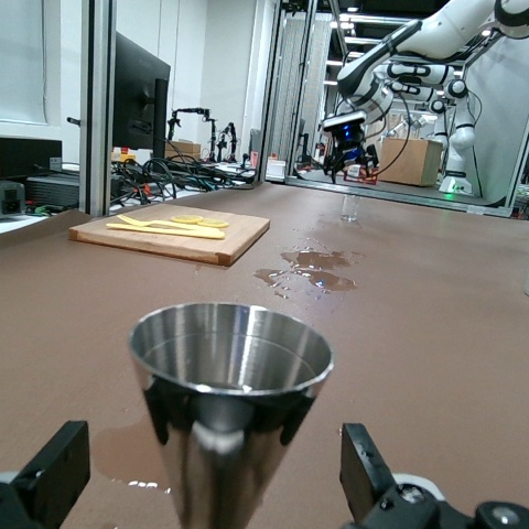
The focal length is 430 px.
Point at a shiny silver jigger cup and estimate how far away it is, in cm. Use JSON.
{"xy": [231, 375], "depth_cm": 13.2}
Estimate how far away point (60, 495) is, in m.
0.126
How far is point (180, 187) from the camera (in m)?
1.395
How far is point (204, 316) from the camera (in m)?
0.129
